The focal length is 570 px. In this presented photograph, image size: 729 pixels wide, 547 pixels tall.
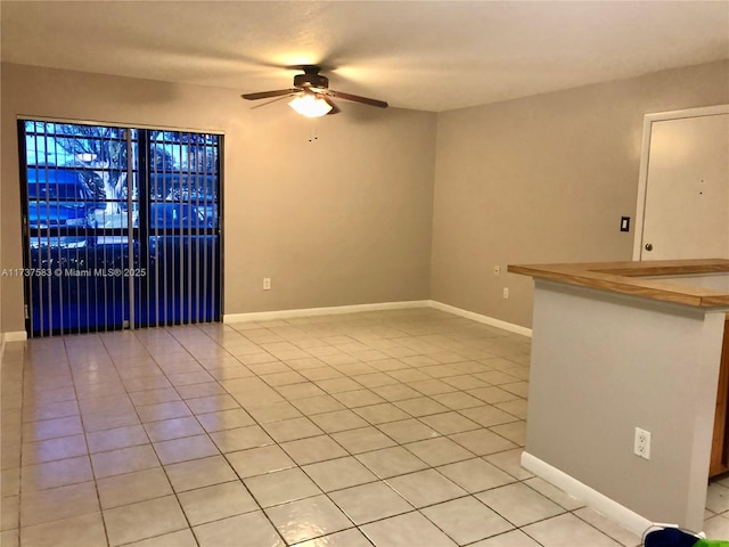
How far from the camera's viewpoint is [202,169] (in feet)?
17.8

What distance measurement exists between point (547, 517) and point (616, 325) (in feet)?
2.75

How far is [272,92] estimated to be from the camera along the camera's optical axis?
13.6 feet

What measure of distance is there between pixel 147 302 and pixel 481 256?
337 centimetres

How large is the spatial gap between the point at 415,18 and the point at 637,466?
8.12 ft

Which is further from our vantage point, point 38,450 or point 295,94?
point 295,94

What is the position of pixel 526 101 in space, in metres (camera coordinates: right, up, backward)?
(1.52, 1.61, -5.32)

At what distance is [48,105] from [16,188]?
2.41ft

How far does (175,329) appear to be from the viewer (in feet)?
17.6

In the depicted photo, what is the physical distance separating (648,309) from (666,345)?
0.15 m

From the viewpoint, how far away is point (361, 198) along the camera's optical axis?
6211 millimetres

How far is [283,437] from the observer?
3.04 metres

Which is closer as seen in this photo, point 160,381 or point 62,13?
point 62,13

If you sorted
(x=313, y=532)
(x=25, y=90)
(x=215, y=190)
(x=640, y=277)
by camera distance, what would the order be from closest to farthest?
(x=313, y=532) < (x=640, y=277) < (x=25, y=90) < (x=215, y=190)

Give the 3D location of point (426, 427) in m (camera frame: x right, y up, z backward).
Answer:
(0.35, -0.88, -3.23)

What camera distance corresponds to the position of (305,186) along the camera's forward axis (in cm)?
587

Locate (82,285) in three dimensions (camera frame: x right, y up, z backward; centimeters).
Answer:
(-248, -11, -501)

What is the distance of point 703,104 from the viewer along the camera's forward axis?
3.94 metres

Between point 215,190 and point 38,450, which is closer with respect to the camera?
point 38,450

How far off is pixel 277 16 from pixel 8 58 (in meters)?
2.57

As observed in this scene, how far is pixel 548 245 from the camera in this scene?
520cm

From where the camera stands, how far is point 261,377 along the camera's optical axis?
13.2 feet

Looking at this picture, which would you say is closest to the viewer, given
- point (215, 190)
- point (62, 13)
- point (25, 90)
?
point (62, 13)
